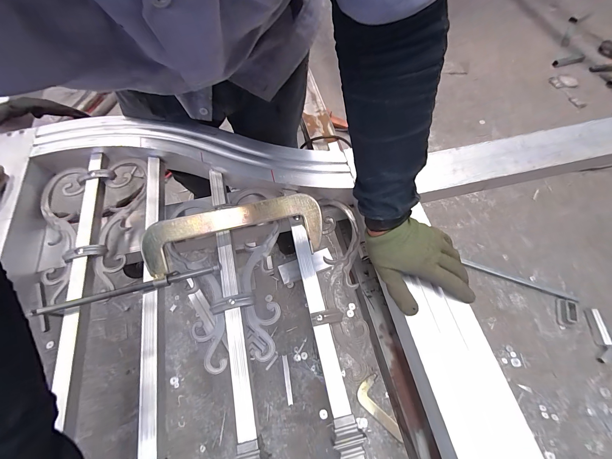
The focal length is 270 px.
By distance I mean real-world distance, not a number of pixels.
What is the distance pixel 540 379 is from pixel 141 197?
4.268 feet

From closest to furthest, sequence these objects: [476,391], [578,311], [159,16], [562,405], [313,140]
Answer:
1. [159,16]
2. [476,391]
3. [313,140]
4. [562,405]
5. [578,311]

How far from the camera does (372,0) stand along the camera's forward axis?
22.0 centimetres

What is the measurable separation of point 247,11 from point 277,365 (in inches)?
38.18

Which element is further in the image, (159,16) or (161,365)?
(161,365)

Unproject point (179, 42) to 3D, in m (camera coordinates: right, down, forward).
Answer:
(-0.105, -0.154, 0.227)

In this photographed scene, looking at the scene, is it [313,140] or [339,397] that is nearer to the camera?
[339,397]

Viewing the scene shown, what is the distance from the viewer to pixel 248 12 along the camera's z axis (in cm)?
25.4

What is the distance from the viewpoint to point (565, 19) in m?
1.800

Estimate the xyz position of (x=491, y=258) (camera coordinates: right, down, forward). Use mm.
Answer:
(737, 116, 1093)

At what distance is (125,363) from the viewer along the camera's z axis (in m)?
0.956

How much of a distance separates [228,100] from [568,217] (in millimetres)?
1411

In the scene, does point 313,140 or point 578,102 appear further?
point 578,102

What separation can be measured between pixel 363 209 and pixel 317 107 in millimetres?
546

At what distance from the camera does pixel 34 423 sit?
23.9 centimetres

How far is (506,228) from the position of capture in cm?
114.8

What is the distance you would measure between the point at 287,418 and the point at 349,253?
27.59 inches

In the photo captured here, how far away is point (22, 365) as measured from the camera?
240 millimetres

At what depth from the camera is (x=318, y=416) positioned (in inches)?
34.95

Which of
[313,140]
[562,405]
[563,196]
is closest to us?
[313,140]

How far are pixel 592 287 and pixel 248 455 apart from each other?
1.306m

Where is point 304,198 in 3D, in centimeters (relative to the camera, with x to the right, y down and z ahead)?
(-0.3, -5.8, 50.9)

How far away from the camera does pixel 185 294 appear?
105.7cm
